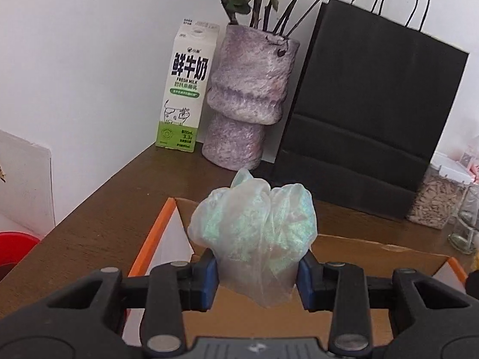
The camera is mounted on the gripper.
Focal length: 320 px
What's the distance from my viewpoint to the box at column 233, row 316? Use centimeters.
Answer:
approximately 27.6cm
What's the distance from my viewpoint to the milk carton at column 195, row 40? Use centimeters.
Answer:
approximately 49.4cm
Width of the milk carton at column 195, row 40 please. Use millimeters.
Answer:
approximately 70mm
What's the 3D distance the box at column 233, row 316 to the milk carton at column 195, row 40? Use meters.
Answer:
approximately 0.422m
